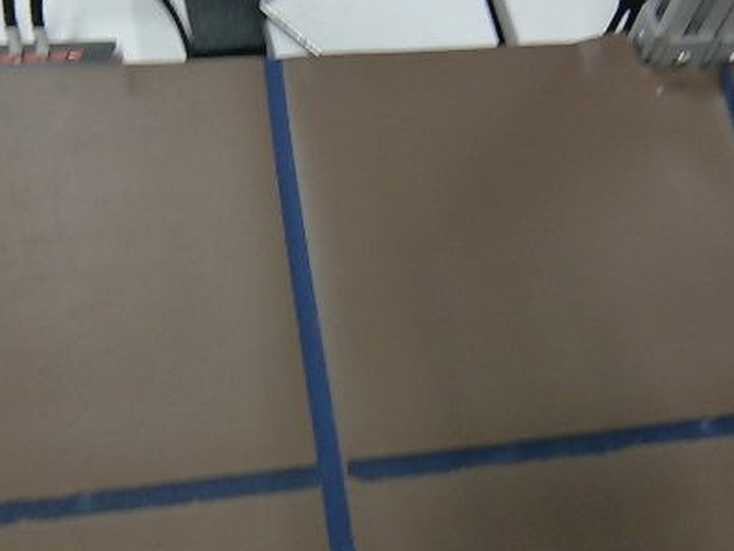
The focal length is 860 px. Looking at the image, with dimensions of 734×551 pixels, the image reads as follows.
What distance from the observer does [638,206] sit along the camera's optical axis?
0.434 metres

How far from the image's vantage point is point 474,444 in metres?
0.364

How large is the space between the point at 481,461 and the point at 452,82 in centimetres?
21.0

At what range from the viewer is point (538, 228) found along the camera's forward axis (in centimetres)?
42.3

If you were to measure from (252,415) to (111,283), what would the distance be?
9.0 cm

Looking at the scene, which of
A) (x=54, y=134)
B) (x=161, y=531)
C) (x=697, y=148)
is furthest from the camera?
(x=697, y=148)

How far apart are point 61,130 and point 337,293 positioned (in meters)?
0.162

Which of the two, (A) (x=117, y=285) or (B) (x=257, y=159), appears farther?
(B) (x=257, y=159)

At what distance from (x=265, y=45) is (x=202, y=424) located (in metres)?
0.267

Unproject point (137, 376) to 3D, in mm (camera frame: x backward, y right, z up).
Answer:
(-367, -98, -43)

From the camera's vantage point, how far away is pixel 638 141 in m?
0.455

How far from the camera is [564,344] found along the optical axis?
391 millimetres

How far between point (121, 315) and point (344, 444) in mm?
115

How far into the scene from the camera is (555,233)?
422mm

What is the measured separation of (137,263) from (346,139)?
12.3cm

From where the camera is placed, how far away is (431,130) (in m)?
0.447

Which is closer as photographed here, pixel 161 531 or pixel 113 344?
pixel 161 531

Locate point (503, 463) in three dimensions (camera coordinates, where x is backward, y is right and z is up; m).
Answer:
(-0.361, 0.058, -0.080)

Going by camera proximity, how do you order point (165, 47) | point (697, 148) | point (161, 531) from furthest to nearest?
1. point (165, 47)
2. point (697, 148)
3. point (161, 531)

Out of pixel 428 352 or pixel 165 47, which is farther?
pixel 165 47

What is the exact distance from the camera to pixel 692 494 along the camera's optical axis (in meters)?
0.360

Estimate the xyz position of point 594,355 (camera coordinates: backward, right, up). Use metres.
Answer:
(-0.390, 0.104, -0.037)

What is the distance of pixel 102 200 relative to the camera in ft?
1.345
